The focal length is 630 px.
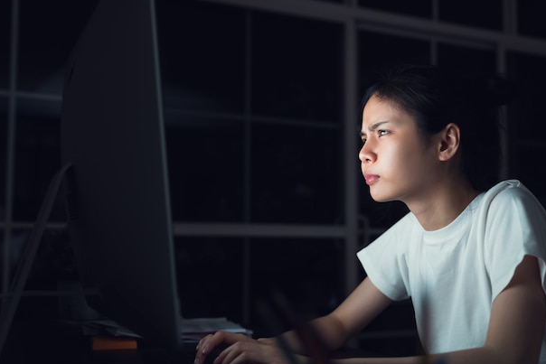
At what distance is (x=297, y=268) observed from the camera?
4.05m

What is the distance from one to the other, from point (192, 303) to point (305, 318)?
3.41 metres

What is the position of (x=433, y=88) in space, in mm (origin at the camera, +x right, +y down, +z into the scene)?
(350, -203, 1367)

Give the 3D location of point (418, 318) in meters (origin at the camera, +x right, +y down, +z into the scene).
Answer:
(0.32, 0.30, 1.39)

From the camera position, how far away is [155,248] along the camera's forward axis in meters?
0.57

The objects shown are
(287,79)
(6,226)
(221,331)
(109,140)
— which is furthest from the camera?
(287,79)

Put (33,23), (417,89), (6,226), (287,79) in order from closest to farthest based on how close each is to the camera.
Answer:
1. (417,89)
2. (6,226)
3. (287,79)
4. (33,23)

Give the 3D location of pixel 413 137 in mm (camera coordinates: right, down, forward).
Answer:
(301, -95, 1341)

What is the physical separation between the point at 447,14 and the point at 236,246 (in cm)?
186

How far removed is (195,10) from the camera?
9.59ft

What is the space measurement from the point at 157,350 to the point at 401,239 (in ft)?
2.18

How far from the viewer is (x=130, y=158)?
62cm

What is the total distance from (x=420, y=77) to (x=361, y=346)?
2.13m

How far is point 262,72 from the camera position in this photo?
5683 mm

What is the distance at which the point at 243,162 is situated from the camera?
296 centimetres

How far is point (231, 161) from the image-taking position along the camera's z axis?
4395mm

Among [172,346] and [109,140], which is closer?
[172,346]

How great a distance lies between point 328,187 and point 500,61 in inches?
46.7

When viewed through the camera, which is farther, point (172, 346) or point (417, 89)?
point (417, 89)

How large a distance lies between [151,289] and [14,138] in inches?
81.5

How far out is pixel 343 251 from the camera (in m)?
3.05

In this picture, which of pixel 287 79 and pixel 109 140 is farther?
pixel 287 79

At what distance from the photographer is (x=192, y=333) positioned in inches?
48.2
